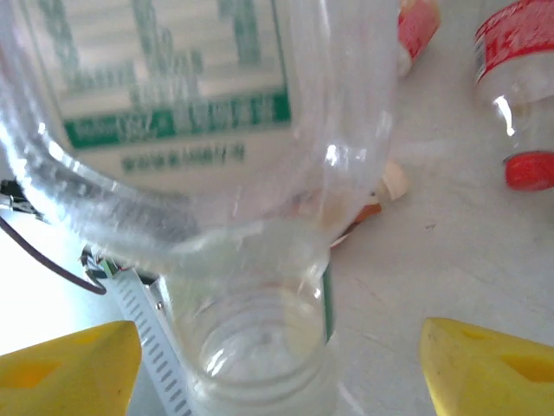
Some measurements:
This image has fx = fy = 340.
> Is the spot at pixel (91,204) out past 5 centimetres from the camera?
Yes
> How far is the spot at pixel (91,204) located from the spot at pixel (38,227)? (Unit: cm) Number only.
55.4
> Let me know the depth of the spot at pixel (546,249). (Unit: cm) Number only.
24.0
